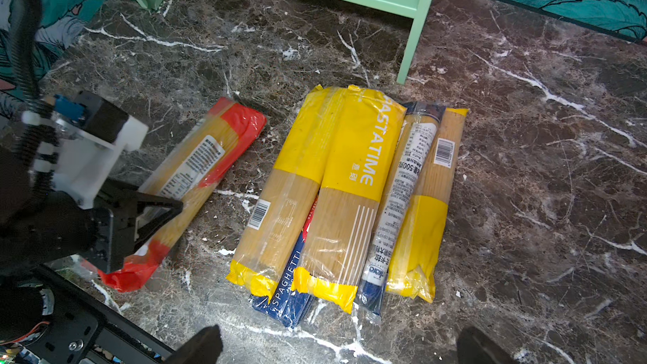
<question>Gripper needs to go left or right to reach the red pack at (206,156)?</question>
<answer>left</answer>
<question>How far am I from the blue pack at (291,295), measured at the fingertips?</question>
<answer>22.1 cm</answer>
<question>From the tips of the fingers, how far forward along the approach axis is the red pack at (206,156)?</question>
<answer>26.0 cm</answer>
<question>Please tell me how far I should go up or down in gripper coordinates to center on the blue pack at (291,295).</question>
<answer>14.4 cm down</answer>
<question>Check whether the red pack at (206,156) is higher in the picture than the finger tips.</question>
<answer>yes</answer>
